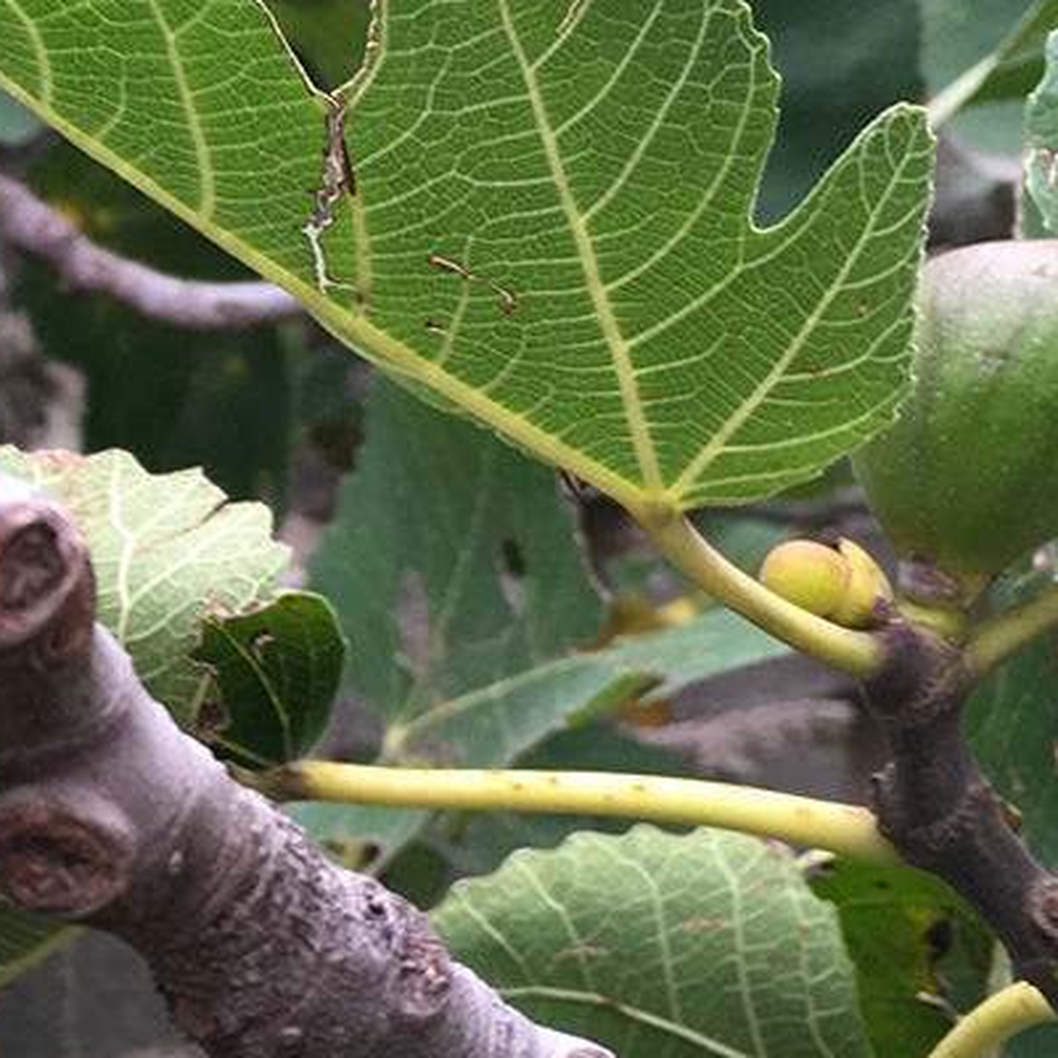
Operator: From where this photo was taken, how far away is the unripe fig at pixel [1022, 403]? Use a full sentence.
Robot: The unripe fig at pixel [1022, 403] lies at roughly 27.4 centimeters from the camera.
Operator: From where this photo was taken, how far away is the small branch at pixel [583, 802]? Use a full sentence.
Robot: The small branch at pixel [583, 802] lies at roughly 30.6 centimeters from the camera.
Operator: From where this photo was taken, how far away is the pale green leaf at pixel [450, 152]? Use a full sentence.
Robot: The pale green leaf at pixel [450, 152] lies at roughly 25.8 centimeters from the camera.
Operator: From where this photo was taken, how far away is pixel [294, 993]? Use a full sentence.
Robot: Pixel [294, 993] lies at roughly 25.3 centimeters from the camera.
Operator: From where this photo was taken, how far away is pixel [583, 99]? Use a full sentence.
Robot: Pixel [583, 99] lies at roughly 25.6 centimeters from the camera.
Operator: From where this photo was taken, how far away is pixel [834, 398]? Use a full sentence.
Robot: Pixel [834, 398] lies at roughly 26.7 centimeters from the camera.
